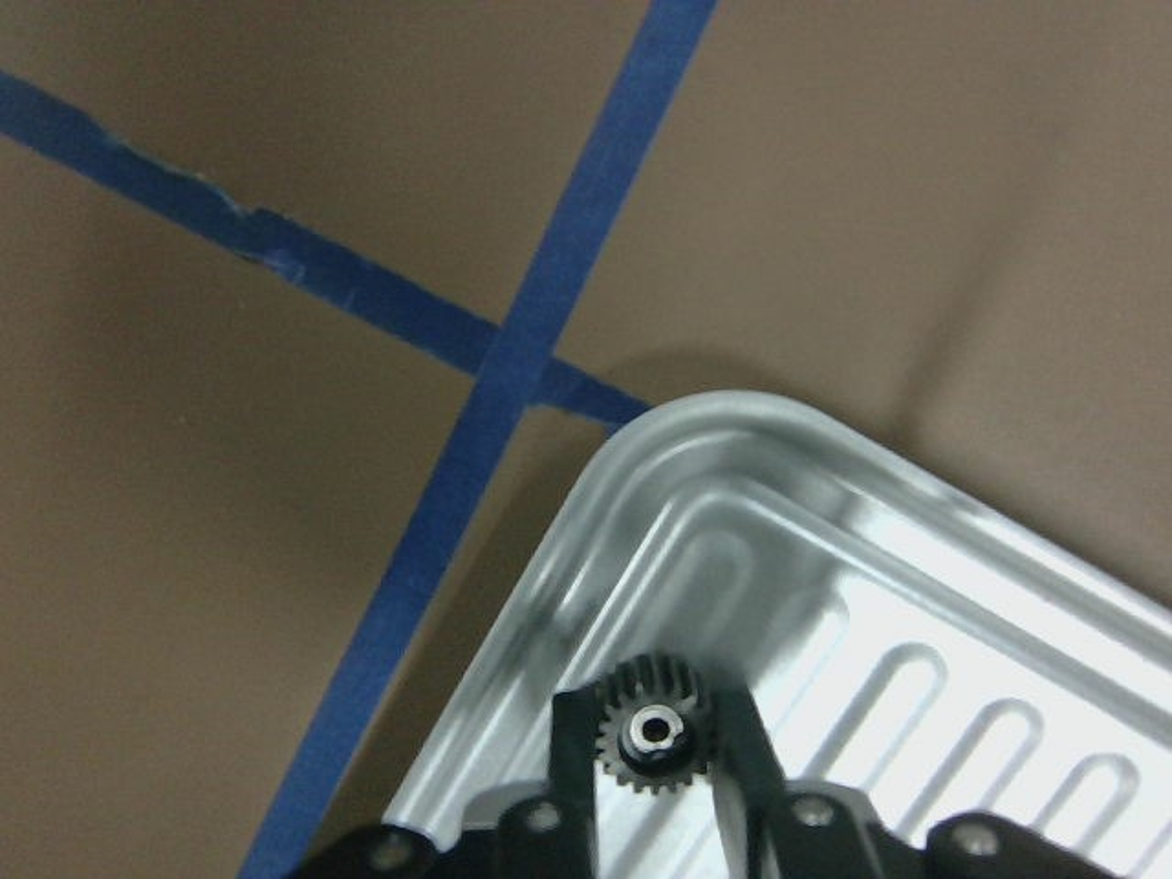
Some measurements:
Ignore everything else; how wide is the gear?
0.7 in.
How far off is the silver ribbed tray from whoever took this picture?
5.9 in.
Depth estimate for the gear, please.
5.6 in.
